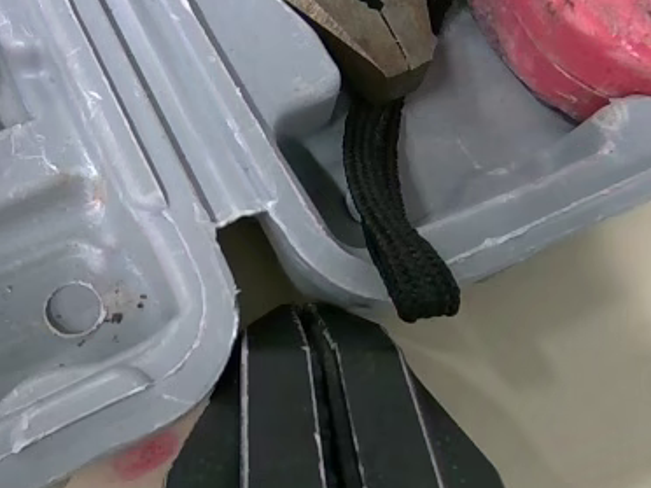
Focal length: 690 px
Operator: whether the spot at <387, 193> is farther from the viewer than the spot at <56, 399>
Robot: Yes
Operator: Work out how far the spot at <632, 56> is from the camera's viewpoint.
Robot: Around 10.1 cm
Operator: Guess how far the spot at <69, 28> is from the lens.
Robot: Around 8.9 cm
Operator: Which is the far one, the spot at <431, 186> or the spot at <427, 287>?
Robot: The spot at <431, 186>
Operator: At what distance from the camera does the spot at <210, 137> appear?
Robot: Around 8.5 cm
